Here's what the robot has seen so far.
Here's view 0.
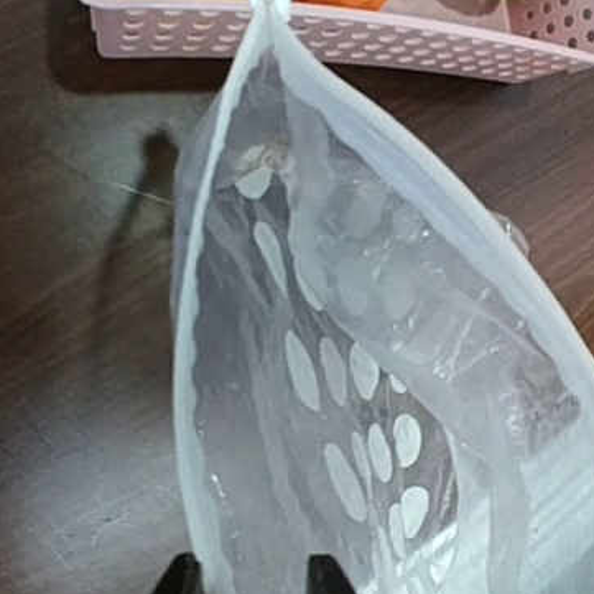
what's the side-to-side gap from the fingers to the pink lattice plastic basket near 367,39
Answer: 5.2cm to the right, approximately.
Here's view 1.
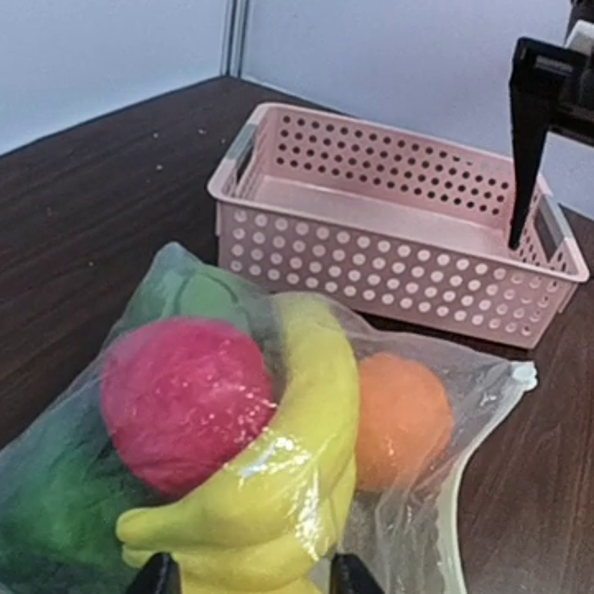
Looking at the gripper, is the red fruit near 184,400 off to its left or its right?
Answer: I'd say left.
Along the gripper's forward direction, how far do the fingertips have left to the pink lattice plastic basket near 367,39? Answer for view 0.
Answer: Estimated 20.0cm.
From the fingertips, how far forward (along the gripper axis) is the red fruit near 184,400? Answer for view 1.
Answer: Something like 9.9cm.
